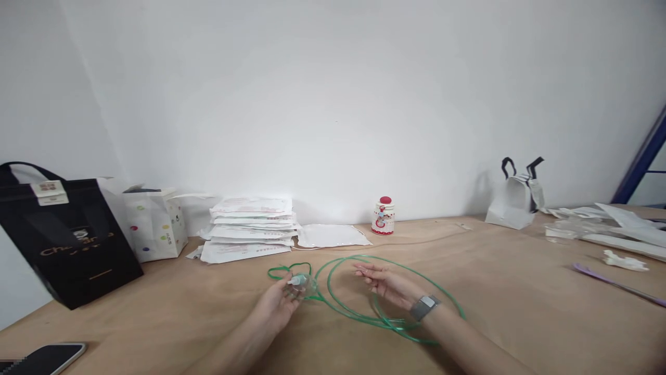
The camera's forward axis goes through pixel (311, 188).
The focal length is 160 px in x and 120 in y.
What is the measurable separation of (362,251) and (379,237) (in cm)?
12.1

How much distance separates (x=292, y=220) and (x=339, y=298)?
276 millimetres

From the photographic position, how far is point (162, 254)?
1.554ft

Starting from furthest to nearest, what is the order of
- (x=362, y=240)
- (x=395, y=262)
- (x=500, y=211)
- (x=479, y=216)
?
1. (x=479, y=216)
2. (x=500, y=211)
3. (x=362, y=240)
4. (x=395, y=262)

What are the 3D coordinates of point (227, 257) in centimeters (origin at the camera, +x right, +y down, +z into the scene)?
(-23.7, 25.9, 46.3)

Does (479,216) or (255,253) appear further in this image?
(479,216)

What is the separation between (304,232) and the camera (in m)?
0.591

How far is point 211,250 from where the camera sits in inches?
18.83

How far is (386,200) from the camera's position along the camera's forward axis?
0.595m

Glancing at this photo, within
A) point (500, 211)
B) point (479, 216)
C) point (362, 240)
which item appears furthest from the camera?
point (479, 216)

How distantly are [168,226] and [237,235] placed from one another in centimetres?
20.0

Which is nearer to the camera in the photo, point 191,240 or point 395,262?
point 395,262

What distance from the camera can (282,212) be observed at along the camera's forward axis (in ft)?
1.651

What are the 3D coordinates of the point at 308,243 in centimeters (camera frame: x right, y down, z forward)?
(-0.9, 23.0, 52.0)

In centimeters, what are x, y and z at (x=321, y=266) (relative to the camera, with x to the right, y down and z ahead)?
(2.8, 27.6, 44.1)

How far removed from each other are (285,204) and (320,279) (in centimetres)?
28.4

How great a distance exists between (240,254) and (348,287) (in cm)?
31.2

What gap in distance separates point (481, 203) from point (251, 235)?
103.8 cm

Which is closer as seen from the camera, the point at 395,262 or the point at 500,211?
the point at 395,262

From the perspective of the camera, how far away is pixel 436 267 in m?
0.446

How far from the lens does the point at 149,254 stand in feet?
1.519

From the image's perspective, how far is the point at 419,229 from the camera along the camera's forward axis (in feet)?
2.123

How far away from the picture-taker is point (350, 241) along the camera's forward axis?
55.7cm
